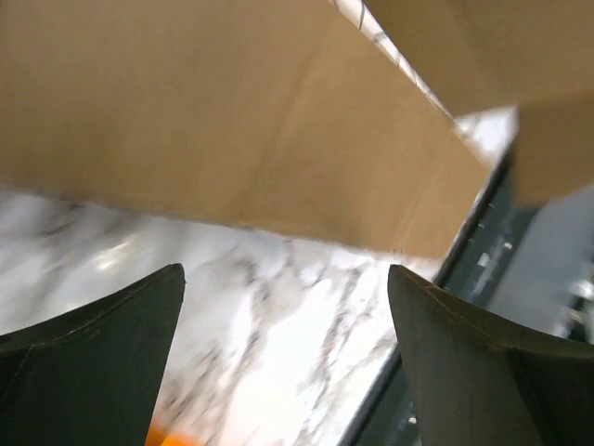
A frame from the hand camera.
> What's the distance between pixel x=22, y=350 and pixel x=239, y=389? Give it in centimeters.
20.1 centimeters
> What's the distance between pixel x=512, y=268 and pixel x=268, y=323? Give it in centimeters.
39.7 centimeters
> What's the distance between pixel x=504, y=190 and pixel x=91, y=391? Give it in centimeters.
44.1 centimeters
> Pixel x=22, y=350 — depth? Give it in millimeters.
65 millimeters
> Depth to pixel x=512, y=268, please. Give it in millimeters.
492 millimeters
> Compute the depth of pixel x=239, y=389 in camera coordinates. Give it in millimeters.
246 millimeters
